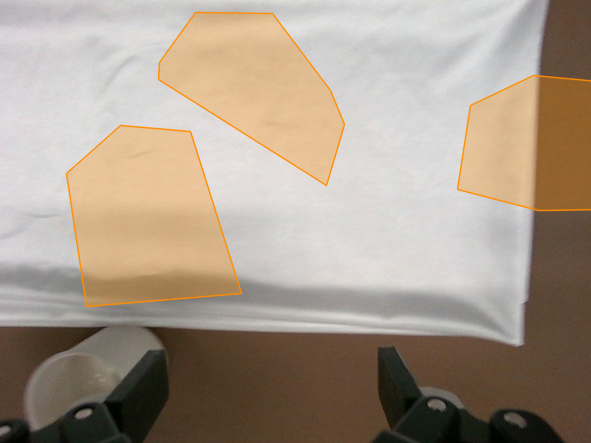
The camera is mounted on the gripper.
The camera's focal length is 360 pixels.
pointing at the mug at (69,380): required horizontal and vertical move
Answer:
left by 19.9 centimeters, down by 10.5 centimeters
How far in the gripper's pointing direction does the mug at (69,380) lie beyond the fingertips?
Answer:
15.5 centimeters
